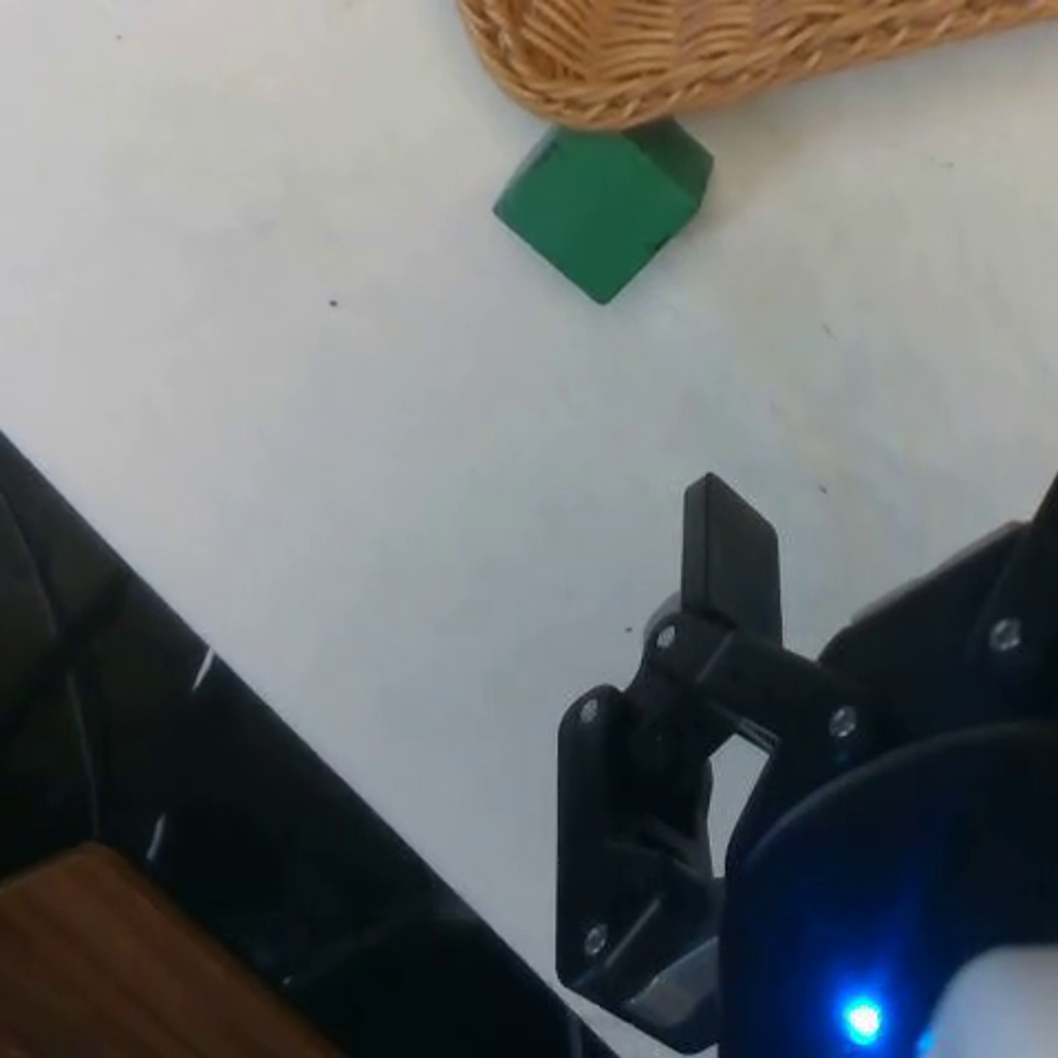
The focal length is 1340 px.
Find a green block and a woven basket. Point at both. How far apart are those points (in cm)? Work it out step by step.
Green block: pixel (596, 199), depth ≈ 43.1 cm
Woven basket: pixel (589, 65), depth ≈ 40.8 cm
Difference across the image ≈ 3.4 cm
Depth difference = 43.1 - 40.8 = 2.3 cm
Straight-line distance = √(difference across the image² + depth difference²) = √(3.4² + 2.3²) = 4.1 cm
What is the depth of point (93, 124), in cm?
48.4
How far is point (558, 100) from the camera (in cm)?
40.4
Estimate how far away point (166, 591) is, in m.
0.60
